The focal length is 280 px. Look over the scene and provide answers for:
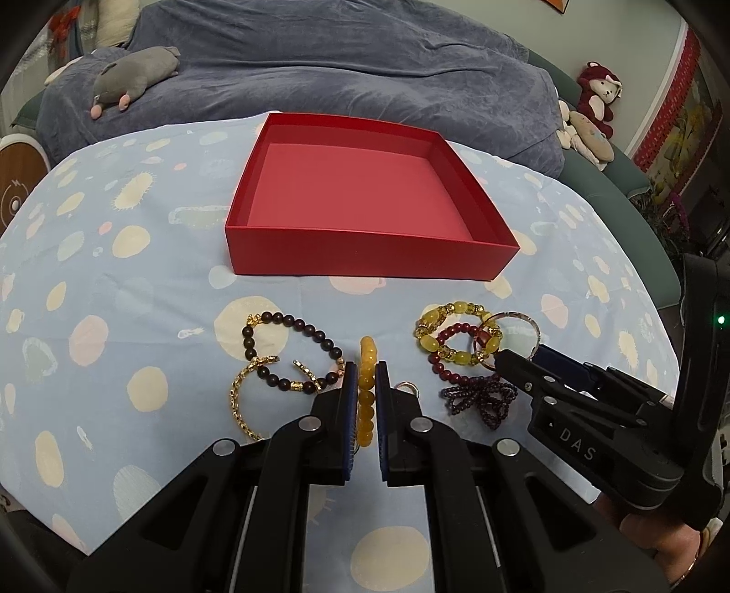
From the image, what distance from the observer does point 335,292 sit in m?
0.215

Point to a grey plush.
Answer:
[132,78]

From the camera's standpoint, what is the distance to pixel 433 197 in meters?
0.323

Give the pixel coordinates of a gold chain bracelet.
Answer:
(241, 392)

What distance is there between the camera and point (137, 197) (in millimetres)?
228

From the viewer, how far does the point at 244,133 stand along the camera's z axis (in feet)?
1.125

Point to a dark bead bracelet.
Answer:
[292, 351]

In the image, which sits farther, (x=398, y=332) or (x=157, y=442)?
(x=398, y=332)

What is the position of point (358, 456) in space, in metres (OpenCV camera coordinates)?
(-0.004, 0.097, 0.151)

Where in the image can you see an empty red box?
(365, 206)

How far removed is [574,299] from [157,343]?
16.89 inches

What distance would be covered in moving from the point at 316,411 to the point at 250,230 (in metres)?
0.131

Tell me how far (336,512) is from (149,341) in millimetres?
169

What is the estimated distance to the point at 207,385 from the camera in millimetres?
153

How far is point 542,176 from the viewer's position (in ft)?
1.698

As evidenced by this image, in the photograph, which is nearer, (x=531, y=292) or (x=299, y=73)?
(x=531, y=292)

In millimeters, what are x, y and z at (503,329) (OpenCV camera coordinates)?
(123, 29, 230)

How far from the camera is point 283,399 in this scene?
0.529 ft

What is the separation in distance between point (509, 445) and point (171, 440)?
0.585ft

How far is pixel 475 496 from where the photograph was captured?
46 mm

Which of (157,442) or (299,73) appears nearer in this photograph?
(157,442)

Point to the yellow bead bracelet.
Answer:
(367, 392)
